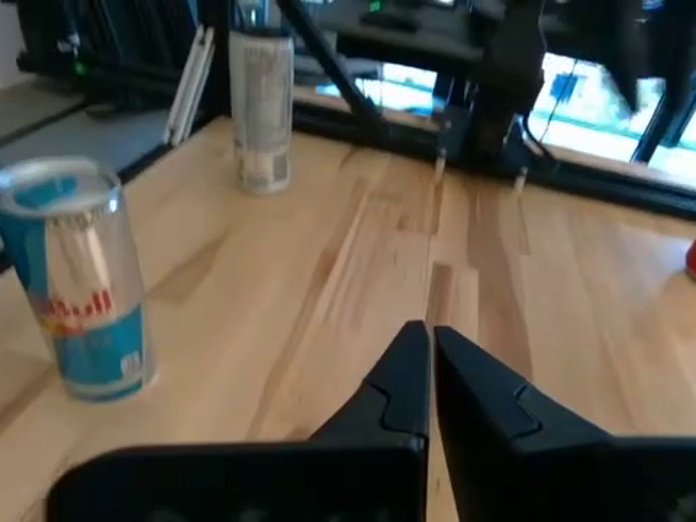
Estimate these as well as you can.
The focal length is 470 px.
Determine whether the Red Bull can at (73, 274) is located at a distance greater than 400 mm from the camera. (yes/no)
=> No.
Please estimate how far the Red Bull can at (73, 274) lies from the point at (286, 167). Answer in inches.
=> About 11.5 in.
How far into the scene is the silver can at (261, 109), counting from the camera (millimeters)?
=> About 448 mm.
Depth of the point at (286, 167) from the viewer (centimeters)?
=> About 50.1 cm.
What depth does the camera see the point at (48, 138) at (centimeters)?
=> About 214.1 cm.
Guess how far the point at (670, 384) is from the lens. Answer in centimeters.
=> About 35.2 cm.
